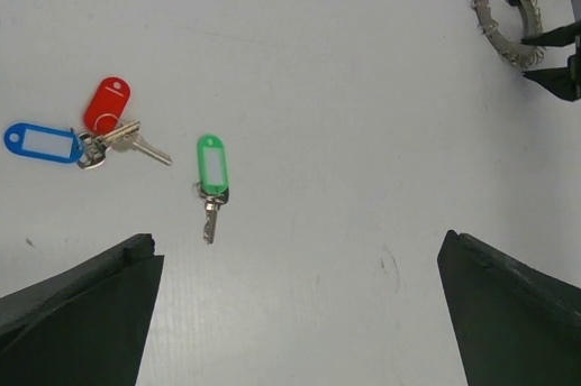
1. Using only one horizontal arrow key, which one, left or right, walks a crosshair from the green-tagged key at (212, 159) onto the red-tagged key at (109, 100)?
left
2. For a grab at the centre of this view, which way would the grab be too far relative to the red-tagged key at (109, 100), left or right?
right
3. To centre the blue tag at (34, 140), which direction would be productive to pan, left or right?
left
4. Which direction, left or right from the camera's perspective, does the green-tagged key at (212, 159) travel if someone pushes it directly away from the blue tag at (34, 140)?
right
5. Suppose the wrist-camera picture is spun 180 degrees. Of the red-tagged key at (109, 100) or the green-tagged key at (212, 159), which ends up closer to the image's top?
the green-tagged key
